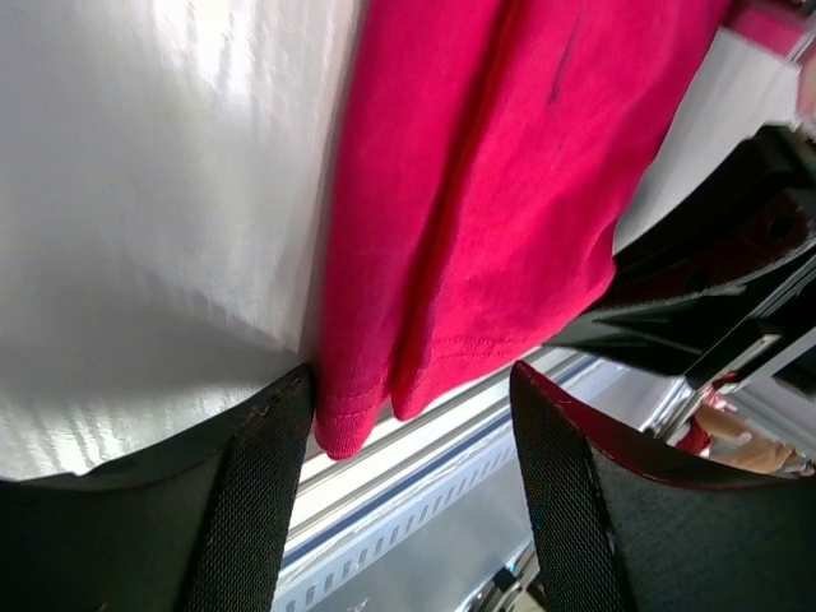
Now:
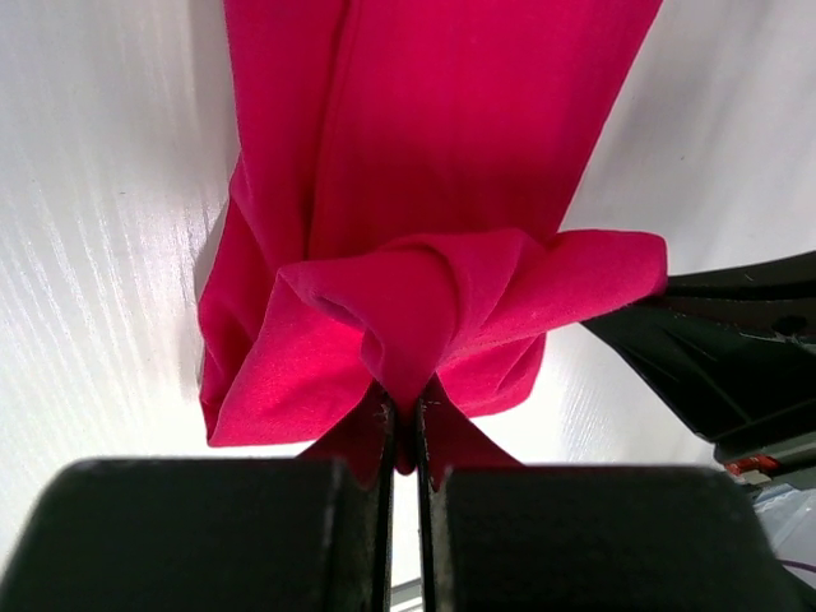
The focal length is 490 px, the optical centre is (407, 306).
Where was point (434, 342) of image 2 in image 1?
moved
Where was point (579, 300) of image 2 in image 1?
moved
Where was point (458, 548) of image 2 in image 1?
on the gripper
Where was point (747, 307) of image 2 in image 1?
moved
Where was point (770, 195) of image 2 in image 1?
out of view
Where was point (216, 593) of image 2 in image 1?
on the gripper
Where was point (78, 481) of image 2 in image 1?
on the gripper
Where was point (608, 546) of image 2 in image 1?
on the gripper
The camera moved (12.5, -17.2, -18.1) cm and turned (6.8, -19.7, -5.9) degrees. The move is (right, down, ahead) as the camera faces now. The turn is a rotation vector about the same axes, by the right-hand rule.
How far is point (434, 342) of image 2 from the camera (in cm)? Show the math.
Same point in image 1: it moved, so can't triangulate
Depth: about 12.4 cm
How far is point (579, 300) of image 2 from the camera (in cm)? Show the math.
Same point in image 1: it moved, so can't triangulate
Depth: about 15.6 cm
